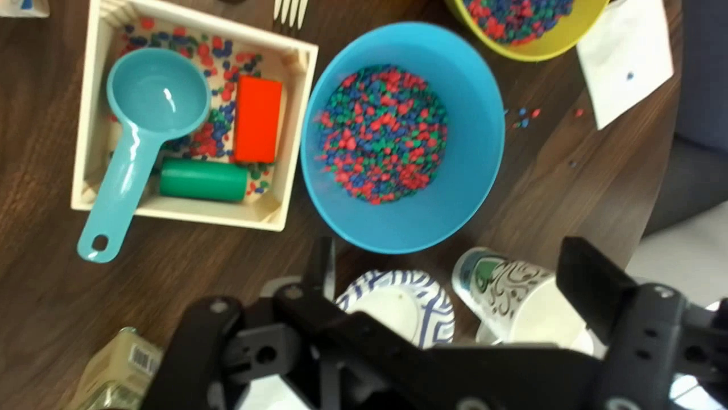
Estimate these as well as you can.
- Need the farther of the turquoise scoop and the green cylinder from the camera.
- the green cylinder
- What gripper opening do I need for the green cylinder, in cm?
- approximately 2.9 centimeters
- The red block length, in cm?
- approximately 6.2 centimeters
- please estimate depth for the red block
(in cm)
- approximately 31.0 centimeters
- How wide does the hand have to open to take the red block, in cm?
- approximately 3.1 centimeters
